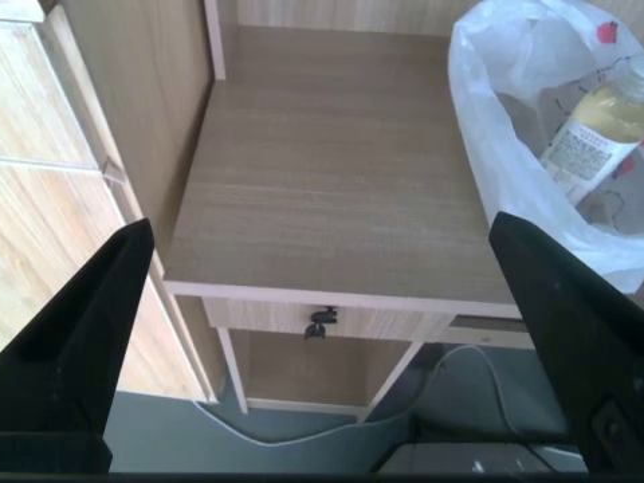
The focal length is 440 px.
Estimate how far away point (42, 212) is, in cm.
41.8
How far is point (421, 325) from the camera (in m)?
0.51
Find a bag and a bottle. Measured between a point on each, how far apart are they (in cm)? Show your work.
Bag: at (537, 48), depth ≈ 49.9 cm
Bottle: at (611, 121), depth ≈ 37.8 cm
Offset in the image plane ≈ 11.8 cm
Depth offset = 49.9 - 37.8 = 12.1 cm
Straight-line distance = √(offset in the image plane² + depth offset²) = √(11.8² + 12.1²) = 16.9 cm
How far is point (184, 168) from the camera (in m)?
0.55
